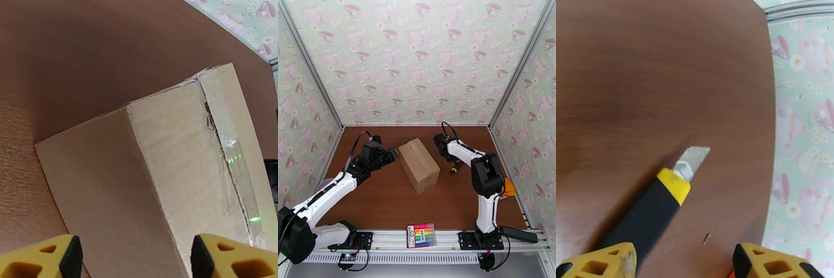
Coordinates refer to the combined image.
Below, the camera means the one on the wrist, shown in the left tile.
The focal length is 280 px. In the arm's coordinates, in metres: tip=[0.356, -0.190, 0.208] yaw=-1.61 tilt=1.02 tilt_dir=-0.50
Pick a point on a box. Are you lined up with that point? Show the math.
Box: at (167, 187)
Where the gripper would land if lowered vertically: (19, 216)
Error right in the image ~ 0.046 m
Error up in the image ~ 0.026 m
Image right, in the arm's axes = (cos(yaw), sin(yaw)) = (cos(-1.61), sin(-1.61)) = (-0.039, -0.999)
Image up, in the arm's axes = (-sin(yaw), cos(yaw)) = (0.999, -0.039)
Move = error right * image right + error up * image up = 0.046 * (-0.039, -0.999) + 0.026 * (0.999, -0.039) = (0.024, -0.047) m
Target = tip + move = (0.356, -0.190) + (0.024, -0.047) = (0.380, -0.237) m
Distance to move = sqrt(0.024**2 + (-0.047)**2) = 0.053 m
Lined up (within 0.02 m)? 0.053 >= 0.02, so no
